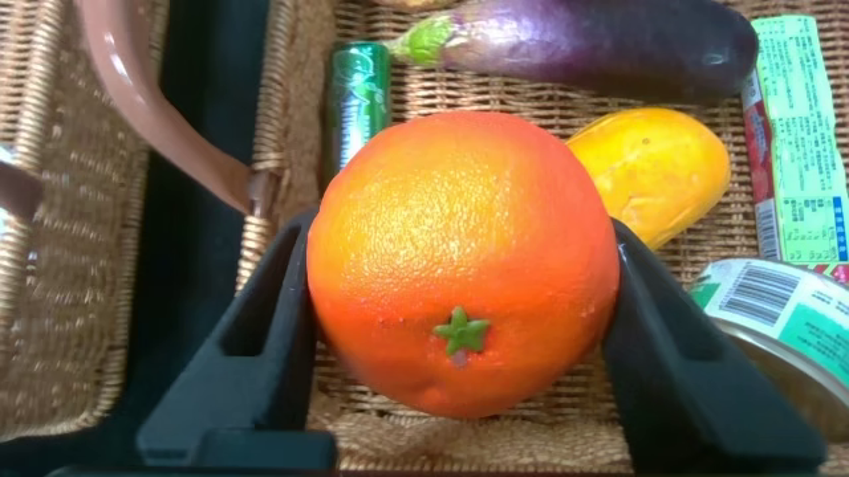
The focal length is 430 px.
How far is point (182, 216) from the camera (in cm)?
22.3
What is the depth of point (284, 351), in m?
0.08
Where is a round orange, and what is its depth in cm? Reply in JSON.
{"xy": [463, 259], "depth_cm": 8.0}
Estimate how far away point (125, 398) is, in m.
0.21
